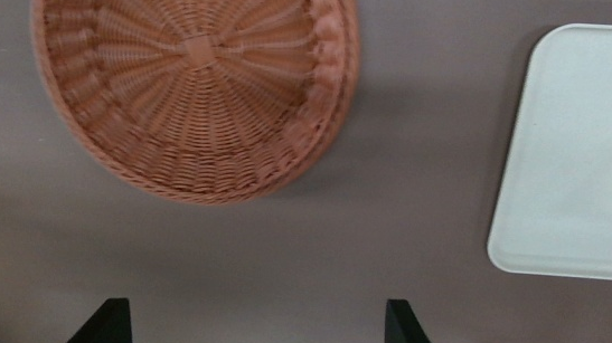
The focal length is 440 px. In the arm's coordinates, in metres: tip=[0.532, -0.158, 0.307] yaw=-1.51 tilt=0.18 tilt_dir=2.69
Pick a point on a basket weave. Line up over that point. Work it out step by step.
Basket weave: at (195, 26)
Going straight down, the gripper lands at: (304, 131)
Offset right in the picture ≈ -0.106 m
Offset up in the picture ≈ 0.098 m
Picture right, in the arm's axes = (cos(yaw), sin(yaw)) = (cos(-1.51), sin(-1.51)) = (0.061, -0.998)
Picture up, in the arm's axes = (-sin(yaw), cos(yaw)) = (0.998, 0.061)
Move = offset right × picture right + offset up × picture up = -0.106 × (0.061, -0.998) + 0.098 × (0.998, 0.061) = (0.091, 0.112) m
Target = tip + move = (0.532, -0.158) + (0.091, 0.112) = (0.623, -0.046) m
Distance to move = √(0.091² + 0.112²) = 0.144 m
Lined up to begin with (within 0.02 m)? 0.144 ≥ 0.02, so no
